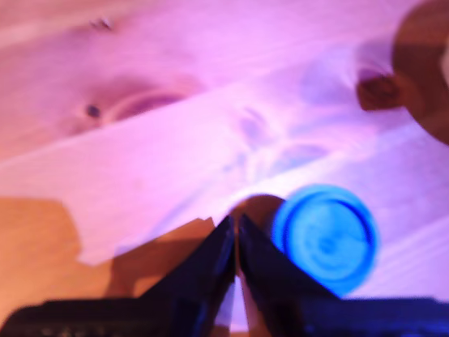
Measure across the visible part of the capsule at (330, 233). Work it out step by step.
Real size ≈ 3.7 cm
Edges: (286, 200), (373, 265)
Apparent size = sqrt((373 - 286)^2 + (265 - 200)^2) = 109 px
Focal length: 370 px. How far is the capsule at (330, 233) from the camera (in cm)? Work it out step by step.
Distance = focal length * real size / apparent size = 370 * 3.7 / 109 = 12.6 cm
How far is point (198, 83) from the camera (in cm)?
17.3
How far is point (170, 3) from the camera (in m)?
0.178
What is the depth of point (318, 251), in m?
0.125
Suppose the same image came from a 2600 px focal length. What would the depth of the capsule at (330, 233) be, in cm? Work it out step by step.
Distance = focal length * real size / apparent size = 2600 * 3.7 / 109 = 88.3 cm
